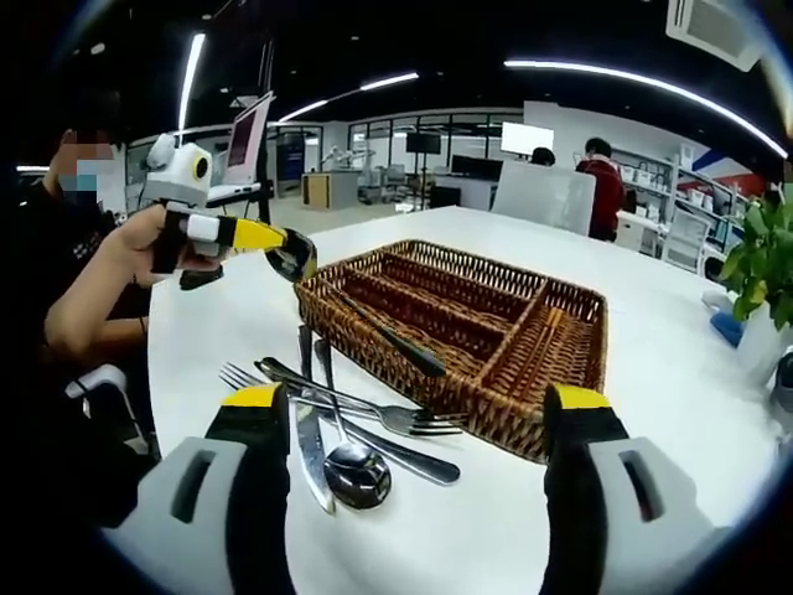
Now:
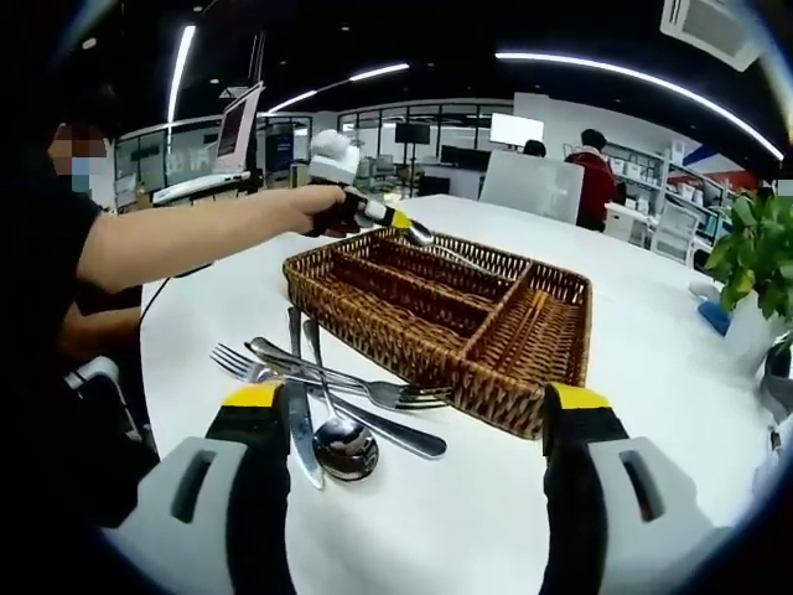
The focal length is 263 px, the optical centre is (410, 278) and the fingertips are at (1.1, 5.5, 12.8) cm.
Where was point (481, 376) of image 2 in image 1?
[497, 403]
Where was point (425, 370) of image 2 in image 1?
[440, 394]
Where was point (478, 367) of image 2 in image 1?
[495, 395]
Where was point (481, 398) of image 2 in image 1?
[496, 424]
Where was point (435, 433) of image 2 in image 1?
[449, 459]
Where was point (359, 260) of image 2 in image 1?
[372, 278]
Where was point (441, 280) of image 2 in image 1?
[455, 298]
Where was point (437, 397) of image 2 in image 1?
[452, 423]
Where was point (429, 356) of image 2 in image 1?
[444, 381]
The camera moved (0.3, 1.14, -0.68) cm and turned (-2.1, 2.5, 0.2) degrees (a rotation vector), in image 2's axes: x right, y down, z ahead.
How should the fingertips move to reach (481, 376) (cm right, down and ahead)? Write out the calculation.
In image 1: (497, 403)
Lens distortion: too large to triangulate
Depth: about 17.0 cm
Right of the camera: about 5.0 cm
Down from the camera: about 6.9 cm
From the fingertips = (right, down, depth) - fingertips = (5.0, 6.9, 17.0) - (1.1, 5.5, 12.8) = (3.9, 1.4, 4.2) cm
Between the fingers? no
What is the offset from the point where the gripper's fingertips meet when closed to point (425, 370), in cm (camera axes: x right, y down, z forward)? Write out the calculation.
In image 1: (440, 394)
Lens distortion: too large to triangulate
Depth: about 20.3 cm
Right of the camera: about 1.2 cm
Down from the camera: about 7.4 cm
From the fingertips = (right, down, depth) - fingertips = (1.2, 7.4, 20.3) - (1.1, 5.5, 12.8) = (0.1, 1.9, 7.5) cm
Between the fingers? no
